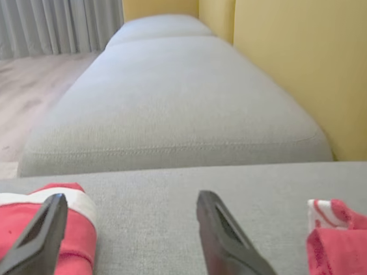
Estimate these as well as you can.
Question: Which one is more distant from the lens: the spot at pixel (188, 163) or the spot at pixel (127, 231)?
Answer: The spot at pixel (188, 163).

Question: Depth to the spot at pixel (270, 191), please. Give it in cm.
Answer: 34.0 centimeters.

Question: The spot at pixel (239, 274) — depth, in cm?
Answer: 7.6 centimeters.

Question: the depth at the spot at pixel (19, 18), in cm?
Answer: 330.5 centimeters.

Question: how far away is the spot at pixel (75, 226) from the camera in this shot
Give it in cm.
Answer: 21.3 centimeters.

Question: Please give distance of the spot at pixel (270, 191) from the spot at pixel (239, 274). Give it in cm.
Answer: 27.5 centimeters.

Question: Estimate, in the real 3D scene, the distance from the spot at pixel (19, 18) to the spot at pixel (75, 226). Give it in cm.
Answer: 374.6 centimeters.

